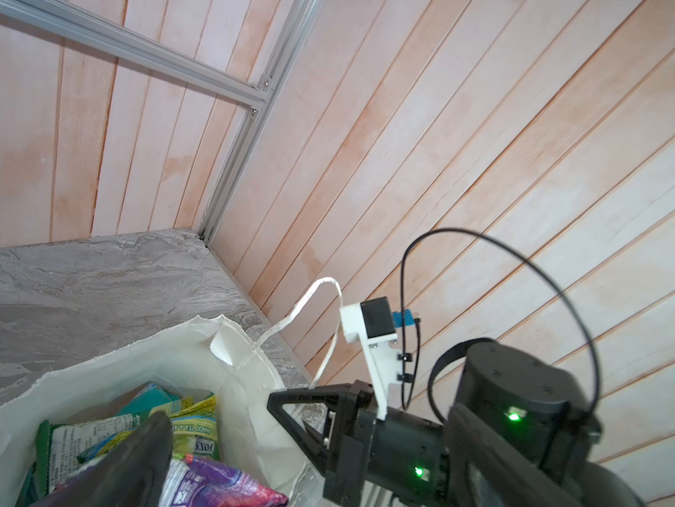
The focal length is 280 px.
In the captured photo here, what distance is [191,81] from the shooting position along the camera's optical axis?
17.95 inches

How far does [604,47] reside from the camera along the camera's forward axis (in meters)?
0.414

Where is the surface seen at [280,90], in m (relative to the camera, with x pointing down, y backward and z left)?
(-0.330, -0.611, 0.127)

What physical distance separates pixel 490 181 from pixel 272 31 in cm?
48.0

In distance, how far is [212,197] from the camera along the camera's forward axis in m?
0.720

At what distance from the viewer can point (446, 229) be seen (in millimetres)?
526

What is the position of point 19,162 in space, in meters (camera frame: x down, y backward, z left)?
(-0.127, -0.376, 0.472)

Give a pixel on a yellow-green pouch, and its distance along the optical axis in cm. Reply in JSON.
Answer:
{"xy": [198, 432], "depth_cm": 28.4}

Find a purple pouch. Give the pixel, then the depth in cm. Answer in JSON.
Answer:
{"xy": [217, 486], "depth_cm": 19.2}

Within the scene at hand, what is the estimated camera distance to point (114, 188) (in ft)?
1.668

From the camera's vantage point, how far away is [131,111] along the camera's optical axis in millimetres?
452

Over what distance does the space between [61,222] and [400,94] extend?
0.653 m

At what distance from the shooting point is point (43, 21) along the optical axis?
0.288 m

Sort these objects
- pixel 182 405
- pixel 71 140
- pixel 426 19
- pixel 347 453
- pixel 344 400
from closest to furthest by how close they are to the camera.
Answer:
pixel 347 453 → pixel 344 400 → pixel 182 405 → pixel 71 140 → pixel 426 19

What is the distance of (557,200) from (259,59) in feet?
1.893

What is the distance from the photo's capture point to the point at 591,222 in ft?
1.472

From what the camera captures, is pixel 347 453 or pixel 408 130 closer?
pixel 347 453

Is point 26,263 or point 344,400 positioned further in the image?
point 26,263

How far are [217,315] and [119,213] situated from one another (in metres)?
0.284
